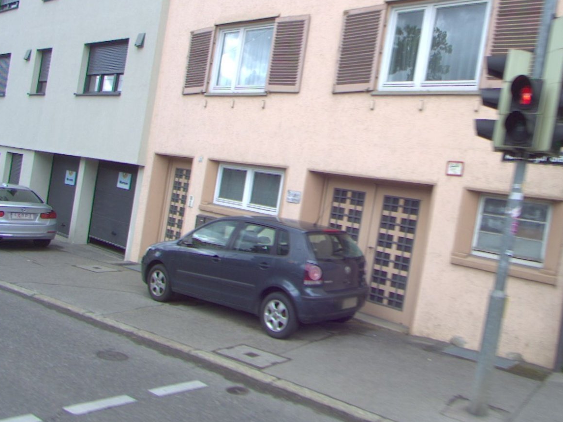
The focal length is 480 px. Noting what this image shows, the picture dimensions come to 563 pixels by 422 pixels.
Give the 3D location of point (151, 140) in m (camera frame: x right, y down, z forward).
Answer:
(-2.99, -1.57, 11.79)

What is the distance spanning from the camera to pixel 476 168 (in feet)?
20.8

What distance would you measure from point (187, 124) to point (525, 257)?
7596 millimetres

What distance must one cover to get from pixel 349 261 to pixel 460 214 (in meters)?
1.68

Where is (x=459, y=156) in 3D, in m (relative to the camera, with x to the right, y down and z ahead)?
(2.51, -0.75, 6.50)

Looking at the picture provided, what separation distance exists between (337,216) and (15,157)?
516 inches

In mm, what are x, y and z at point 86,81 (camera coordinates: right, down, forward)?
(-5285, -3429, 14235)

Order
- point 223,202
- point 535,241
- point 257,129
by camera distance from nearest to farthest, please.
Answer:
point 535,241 → point 257,129 → point 223,202

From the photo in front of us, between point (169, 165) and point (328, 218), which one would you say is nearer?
point (328, 218)

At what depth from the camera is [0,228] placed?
11396 millimetres

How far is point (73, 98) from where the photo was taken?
14175 millimetres

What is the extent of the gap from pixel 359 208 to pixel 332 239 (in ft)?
3.80

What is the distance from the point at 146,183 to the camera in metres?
11.7

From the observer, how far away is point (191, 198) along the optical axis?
1048cm

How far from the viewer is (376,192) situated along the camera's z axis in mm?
7769

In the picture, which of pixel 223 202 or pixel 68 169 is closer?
pixel 223 202

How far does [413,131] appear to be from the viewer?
7.04m

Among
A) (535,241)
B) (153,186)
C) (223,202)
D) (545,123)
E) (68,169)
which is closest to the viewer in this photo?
(545,123)

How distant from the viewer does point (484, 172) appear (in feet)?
20.5

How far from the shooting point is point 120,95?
12546 mm

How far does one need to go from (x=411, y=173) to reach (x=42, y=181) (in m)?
12.8

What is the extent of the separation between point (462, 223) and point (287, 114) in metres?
3.97

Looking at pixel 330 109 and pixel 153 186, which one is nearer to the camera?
pixel 330 109
